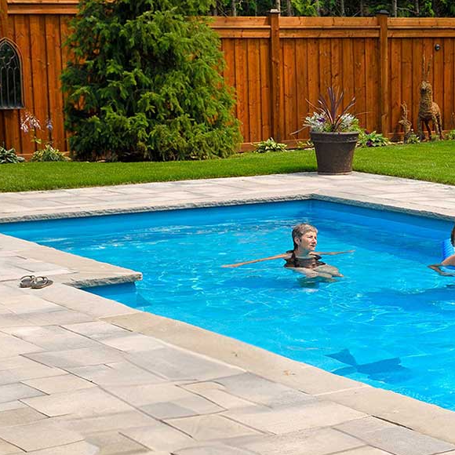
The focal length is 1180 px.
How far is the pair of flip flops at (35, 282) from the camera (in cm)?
796.5
